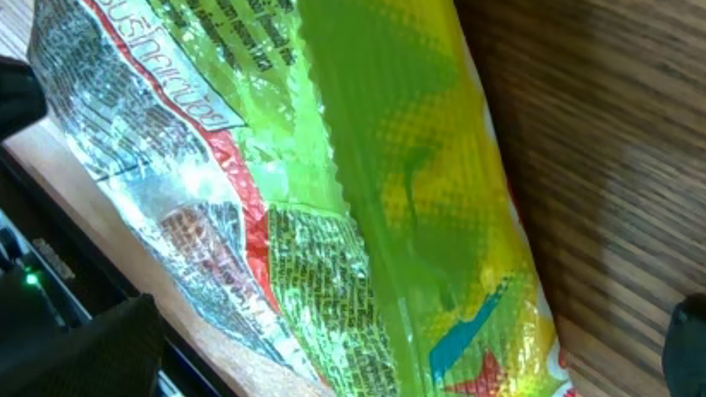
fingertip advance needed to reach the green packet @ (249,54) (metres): 0.01
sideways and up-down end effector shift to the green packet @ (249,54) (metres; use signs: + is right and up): (-0.03, 0.05)
